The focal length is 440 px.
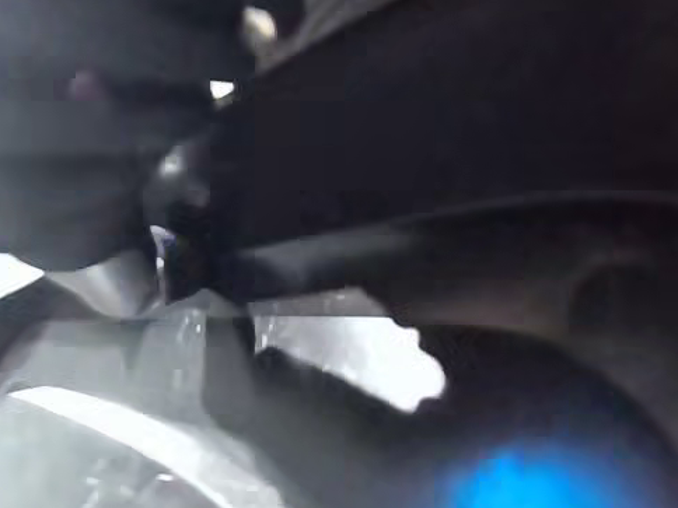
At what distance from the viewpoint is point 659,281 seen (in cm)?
9.5

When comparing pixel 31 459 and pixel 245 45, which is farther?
pixel 31 459

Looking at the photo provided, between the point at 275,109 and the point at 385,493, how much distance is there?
9.4cm

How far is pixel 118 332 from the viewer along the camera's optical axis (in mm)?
140

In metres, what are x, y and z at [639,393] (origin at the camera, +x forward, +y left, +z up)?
(0.094, -0.063, -0.030)

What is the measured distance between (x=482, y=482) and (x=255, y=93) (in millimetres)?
102

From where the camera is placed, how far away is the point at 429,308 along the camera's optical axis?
0.103 m

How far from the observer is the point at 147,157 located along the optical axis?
0.215ft

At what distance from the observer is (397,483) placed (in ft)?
0.325

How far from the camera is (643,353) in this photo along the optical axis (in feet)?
0.310

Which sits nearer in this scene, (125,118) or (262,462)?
(125,118)

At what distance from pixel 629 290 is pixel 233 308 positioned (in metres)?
0.094

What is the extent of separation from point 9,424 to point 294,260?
112 mm

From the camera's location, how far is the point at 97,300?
3.26 inches

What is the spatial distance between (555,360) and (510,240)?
29mm

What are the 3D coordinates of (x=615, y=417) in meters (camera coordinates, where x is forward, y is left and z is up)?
(0.094, -0.058, -0.035)

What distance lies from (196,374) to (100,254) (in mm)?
64

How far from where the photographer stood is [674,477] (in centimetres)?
8.6

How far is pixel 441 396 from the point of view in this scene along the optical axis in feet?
0.344

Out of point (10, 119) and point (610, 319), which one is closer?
point (10, 119)

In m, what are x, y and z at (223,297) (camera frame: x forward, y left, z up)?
(0.118, 0.031, -0.012)
